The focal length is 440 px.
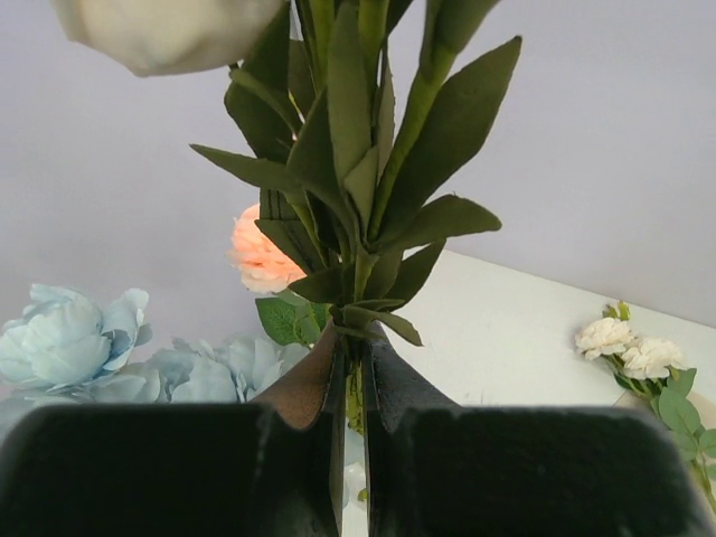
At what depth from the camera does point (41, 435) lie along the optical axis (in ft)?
0.105

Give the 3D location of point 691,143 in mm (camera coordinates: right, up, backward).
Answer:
(332, 132, -435)

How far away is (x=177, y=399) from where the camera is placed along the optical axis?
0.186 metres

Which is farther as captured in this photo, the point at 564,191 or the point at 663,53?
the point at 564,191

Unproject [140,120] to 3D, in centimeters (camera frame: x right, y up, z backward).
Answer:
(-19.8, 13.9, -39.1)

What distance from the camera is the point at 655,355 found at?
20.74 inches

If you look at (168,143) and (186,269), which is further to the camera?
(186,269)

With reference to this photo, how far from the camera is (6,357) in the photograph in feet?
0.551

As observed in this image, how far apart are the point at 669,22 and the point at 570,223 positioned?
256 millimetres

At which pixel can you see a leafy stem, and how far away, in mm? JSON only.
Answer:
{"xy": [376, 219], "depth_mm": 104}

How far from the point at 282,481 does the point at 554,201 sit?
1.944 ft

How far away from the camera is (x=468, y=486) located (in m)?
0.030

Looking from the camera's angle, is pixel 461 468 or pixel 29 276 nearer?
pixel 461 468

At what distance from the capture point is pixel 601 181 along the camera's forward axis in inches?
20.18

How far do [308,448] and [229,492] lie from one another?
15mm

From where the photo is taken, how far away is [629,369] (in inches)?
21.40

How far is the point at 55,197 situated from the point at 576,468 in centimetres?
41.0

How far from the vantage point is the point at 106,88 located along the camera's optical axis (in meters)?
0.354
